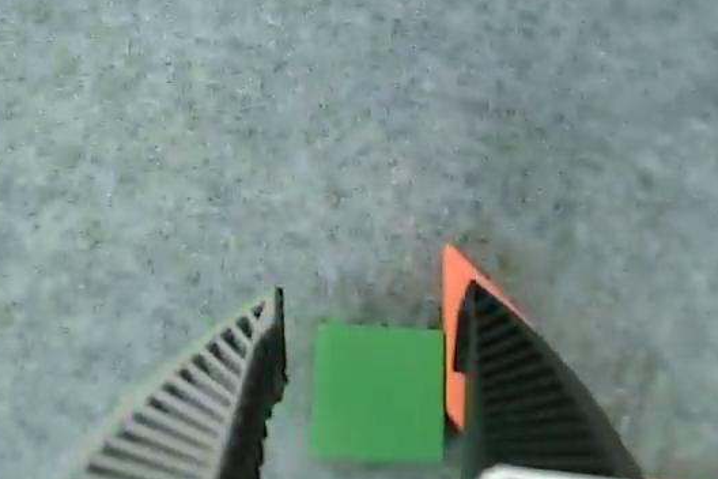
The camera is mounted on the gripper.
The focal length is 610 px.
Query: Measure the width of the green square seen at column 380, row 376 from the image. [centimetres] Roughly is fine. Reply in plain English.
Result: The span of the green square seen at column 380, row 376 from edge to edge is 3 centimetres.
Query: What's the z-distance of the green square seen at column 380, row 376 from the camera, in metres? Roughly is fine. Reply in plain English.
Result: Looking through the camera, the green square seen at column 380, row 376 is about 0.17 metres away.
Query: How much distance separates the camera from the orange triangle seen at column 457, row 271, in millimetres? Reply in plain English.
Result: The orange triangle seen at column 457, row 271 is at a depth of 177 millimetres.
